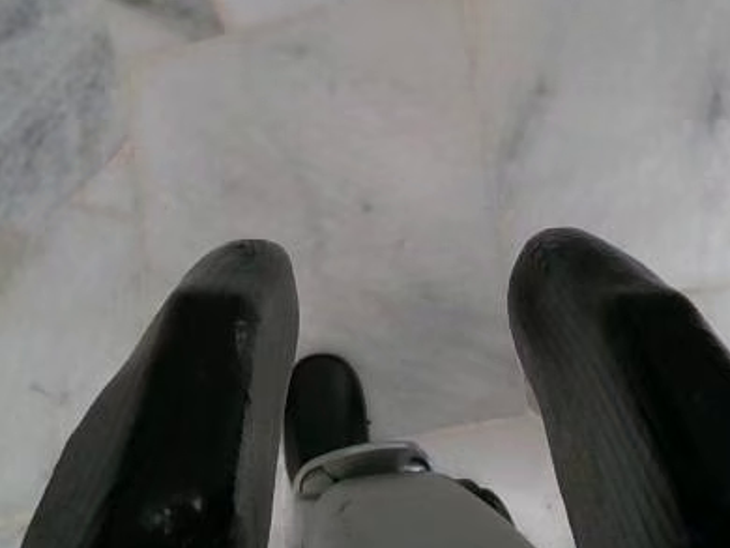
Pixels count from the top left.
Query: How far from the camera would you say the point at (40,311) is in millimetres? Answer in JSON.
Result: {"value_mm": 667}
Query: At what distance from the camera does the point at (364,161) appear in millimetres? Answer in JSON.
Result: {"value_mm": 681}
Query: Guess how far the point at (461,337) is from the lens. Measure in millimetres. Answer in JSON.
Result: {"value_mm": 674}
Query: how far between the point at (369,40) and the point at (691,283)
Measure in millimetres. Answer in JSON.
Result: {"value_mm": 362}
Query: Report the depth value at the point at (369,40). Measure in millimetres. Answer in JSON.
Result: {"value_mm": 687}
Query: Please compute the straight-line distance between the point at (40,311) and the point at (364,161). Measure in millimetres. Answer in JSON.
Result: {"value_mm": 313}
Query: What is the depth value of the point at (691,283) in millimetres? Answer in JSON.
Result: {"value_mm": 687}
